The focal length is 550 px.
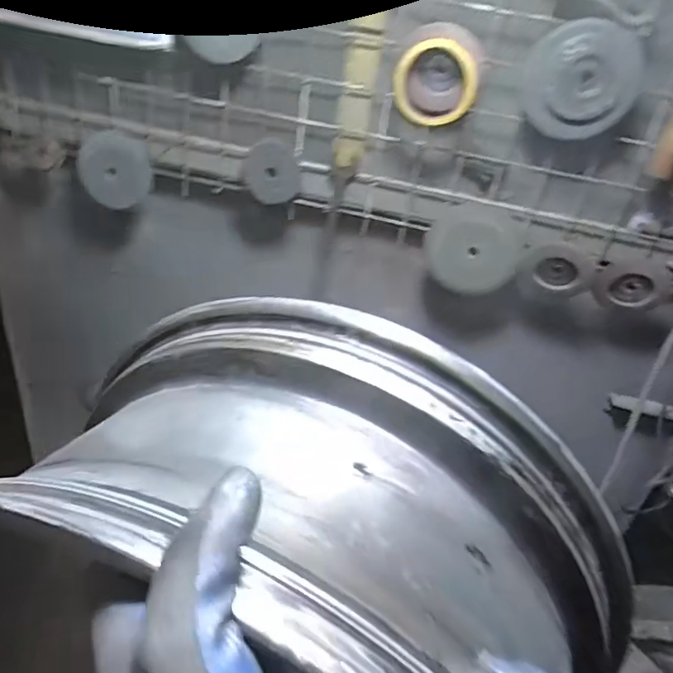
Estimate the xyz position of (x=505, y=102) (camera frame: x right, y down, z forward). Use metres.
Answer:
(0.202, -0.279, 0.659)

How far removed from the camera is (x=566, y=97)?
0.603 m

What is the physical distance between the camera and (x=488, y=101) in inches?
26.49

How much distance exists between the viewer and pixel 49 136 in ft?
2.552

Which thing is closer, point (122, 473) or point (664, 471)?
point (122, 473)

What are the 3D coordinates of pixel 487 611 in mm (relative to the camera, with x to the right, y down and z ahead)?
(80, 146, 293)

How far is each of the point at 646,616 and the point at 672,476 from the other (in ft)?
0.885

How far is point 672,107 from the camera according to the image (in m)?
0.610

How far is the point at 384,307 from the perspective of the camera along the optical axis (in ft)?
2.732

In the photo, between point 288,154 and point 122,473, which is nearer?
point 122,473

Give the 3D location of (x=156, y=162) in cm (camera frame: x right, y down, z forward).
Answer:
(-25.0, -24.2, 76.8)

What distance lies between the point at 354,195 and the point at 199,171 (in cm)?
21.6

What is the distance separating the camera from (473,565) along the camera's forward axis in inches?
12.13

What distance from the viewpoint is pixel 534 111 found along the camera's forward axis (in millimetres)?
630

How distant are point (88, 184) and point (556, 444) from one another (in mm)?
693

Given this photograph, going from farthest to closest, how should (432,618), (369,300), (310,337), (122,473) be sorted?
(369,300)
(310,337)
(122,473)
(432,618)

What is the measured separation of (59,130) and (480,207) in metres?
0.592

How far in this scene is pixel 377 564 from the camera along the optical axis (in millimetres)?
273

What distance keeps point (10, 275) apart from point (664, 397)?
3.357ft

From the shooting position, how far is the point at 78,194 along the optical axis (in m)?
0.812

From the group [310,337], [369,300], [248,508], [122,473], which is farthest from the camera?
[369,300]

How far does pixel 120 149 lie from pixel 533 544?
0.701m

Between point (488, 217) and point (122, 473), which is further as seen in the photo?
point (488, 217)
